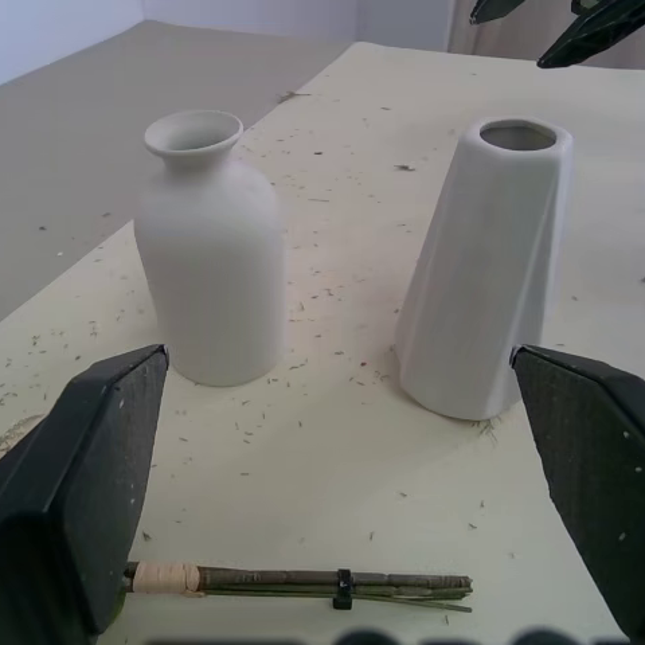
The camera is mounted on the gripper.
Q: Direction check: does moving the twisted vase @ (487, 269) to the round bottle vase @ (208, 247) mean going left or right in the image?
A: left
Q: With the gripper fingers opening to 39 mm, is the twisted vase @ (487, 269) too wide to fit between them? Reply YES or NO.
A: YES
